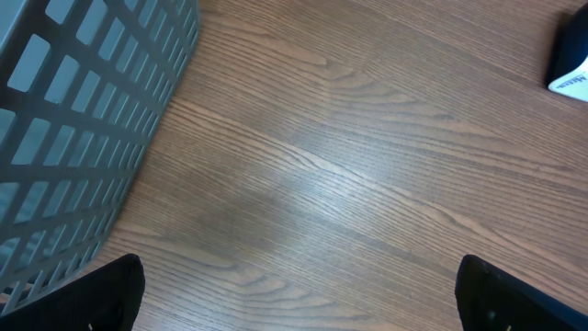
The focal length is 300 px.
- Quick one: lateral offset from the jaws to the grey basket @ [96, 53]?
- Best guess: 0.119 m left.
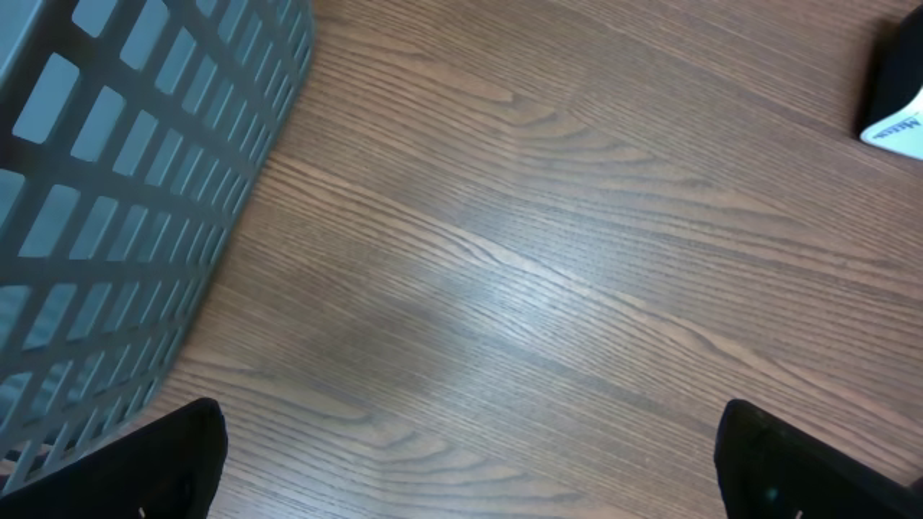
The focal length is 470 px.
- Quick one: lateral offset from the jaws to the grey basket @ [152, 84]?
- Best guess: 0.119 m left.
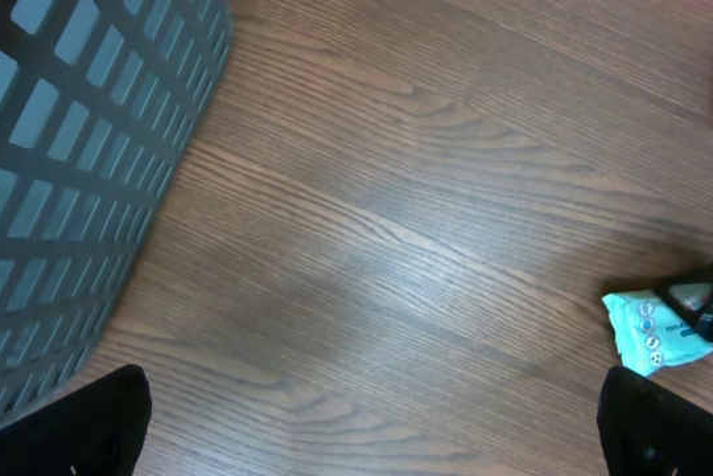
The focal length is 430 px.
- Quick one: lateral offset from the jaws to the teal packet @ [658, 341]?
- Best guess: 0.240 m right.
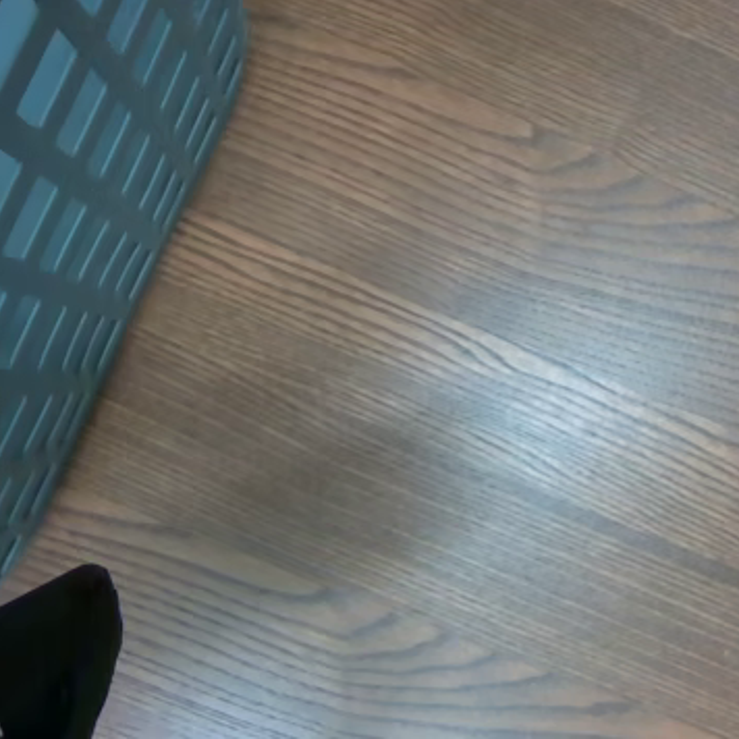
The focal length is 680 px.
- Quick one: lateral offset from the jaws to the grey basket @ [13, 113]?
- Best guess: 0.119 m left.
